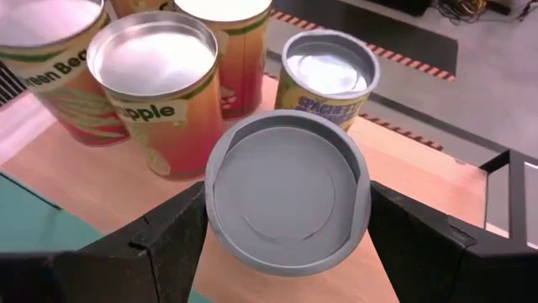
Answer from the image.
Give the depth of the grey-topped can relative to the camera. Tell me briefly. 4.4 in from the camera.
